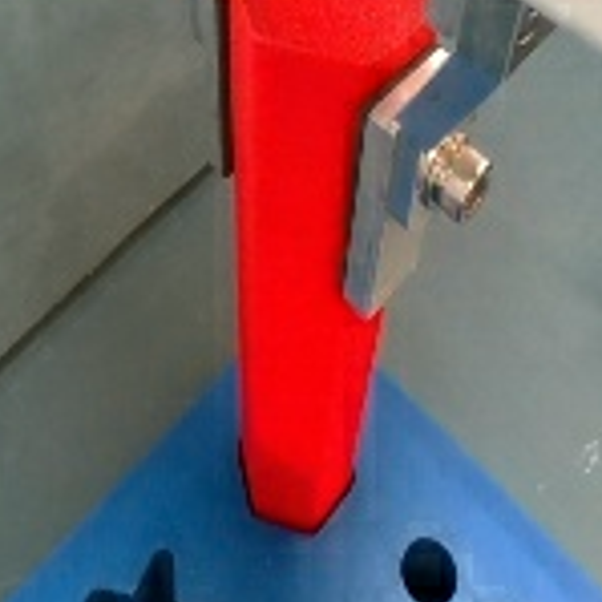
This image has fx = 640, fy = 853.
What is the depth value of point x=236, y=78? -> Point x=236, y=78 has a depth from the camera of 14.1 cm.
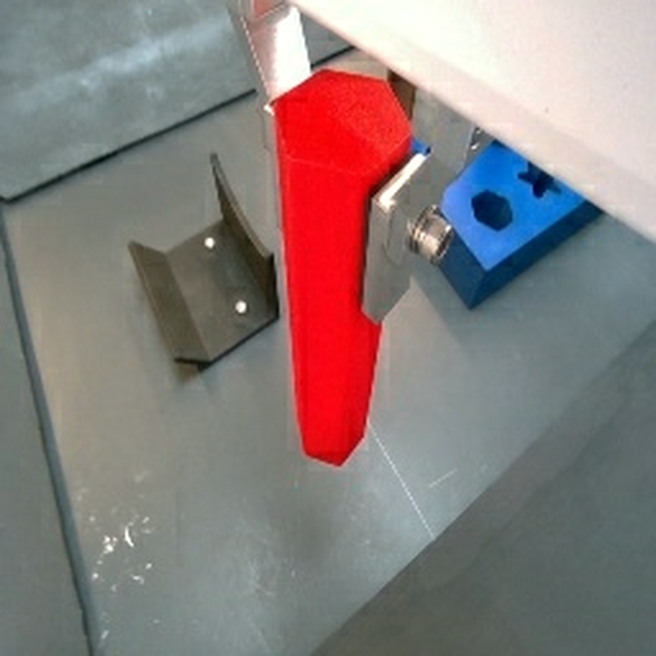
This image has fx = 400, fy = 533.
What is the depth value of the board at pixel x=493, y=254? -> The board at pixel x=493, y=254 has a depth from the camera of 37.7 cm.
